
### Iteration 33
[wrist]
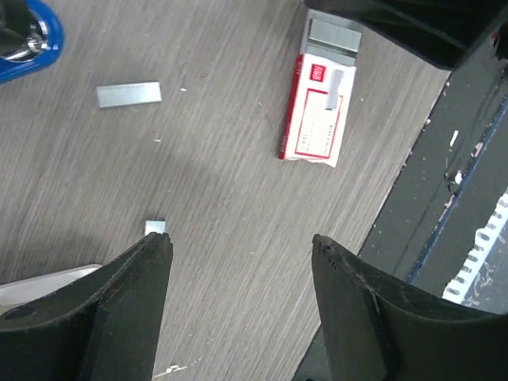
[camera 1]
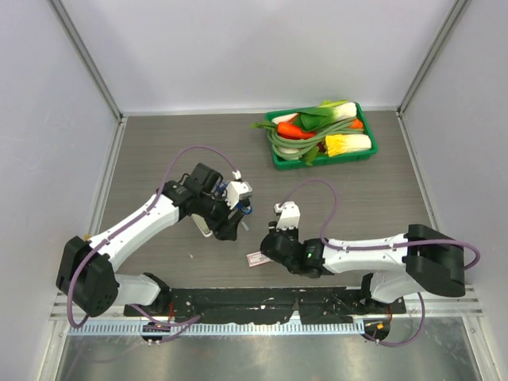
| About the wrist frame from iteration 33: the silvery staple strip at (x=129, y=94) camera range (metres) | 0.218 |
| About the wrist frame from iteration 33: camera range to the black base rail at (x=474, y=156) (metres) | 0.305 |

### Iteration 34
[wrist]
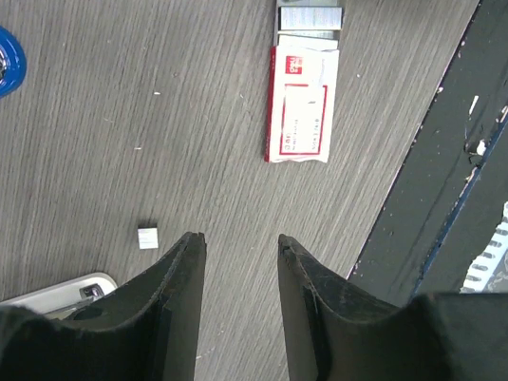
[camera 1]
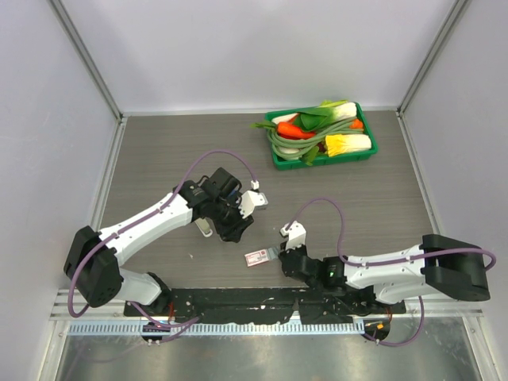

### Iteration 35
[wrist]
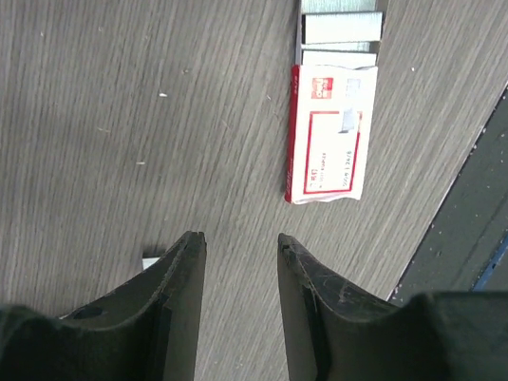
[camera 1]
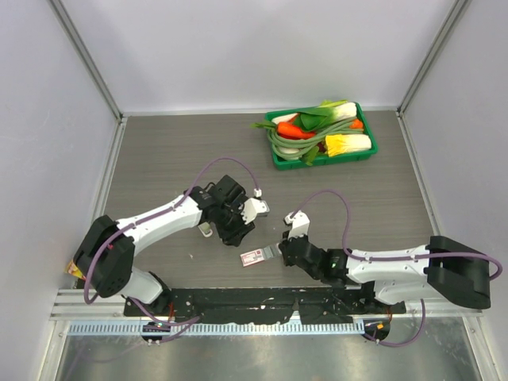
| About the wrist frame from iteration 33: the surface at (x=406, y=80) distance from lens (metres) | 0.270 |
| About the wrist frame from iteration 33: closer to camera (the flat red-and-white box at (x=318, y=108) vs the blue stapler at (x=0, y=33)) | blue stapler |
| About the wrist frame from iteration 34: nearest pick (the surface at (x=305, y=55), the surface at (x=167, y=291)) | surface at (x=167, y=291) |
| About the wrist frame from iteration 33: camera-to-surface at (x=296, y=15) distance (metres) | 0.237 |
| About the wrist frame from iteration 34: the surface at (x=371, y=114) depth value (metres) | 0.246 |
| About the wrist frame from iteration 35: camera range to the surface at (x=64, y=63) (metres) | 0.158 |
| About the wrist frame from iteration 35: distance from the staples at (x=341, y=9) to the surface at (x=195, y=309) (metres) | 0.138 |
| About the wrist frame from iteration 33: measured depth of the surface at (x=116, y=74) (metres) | 0.214 |
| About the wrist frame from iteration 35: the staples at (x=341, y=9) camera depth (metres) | 0.164 |
